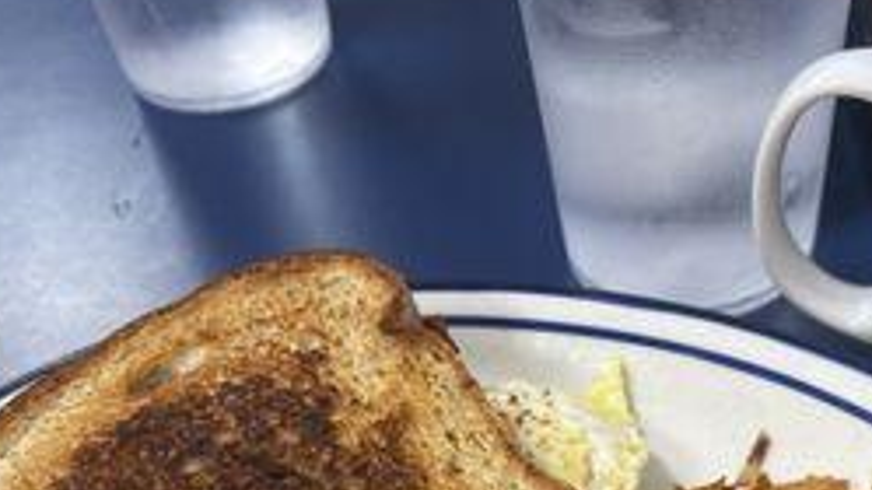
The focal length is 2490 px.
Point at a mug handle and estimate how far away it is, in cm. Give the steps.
Pixel: (772, 229)
Edge pixels: (814, 313), (845, 54)
Size in the image = sqrt((845 - 814)**2 + (313 - 54)**2) = 261 px
Real size ~ 5.3 cm
Distance from the camera = focal length * real size / size in the image = 2490 * 5.3 / 261 = 50.6 cm
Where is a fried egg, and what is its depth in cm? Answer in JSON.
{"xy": [583, 439], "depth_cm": 49.6}
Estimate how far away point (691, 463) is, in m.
0.509
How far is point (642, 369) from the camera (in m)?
0.518
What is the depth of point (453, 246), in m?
0.582
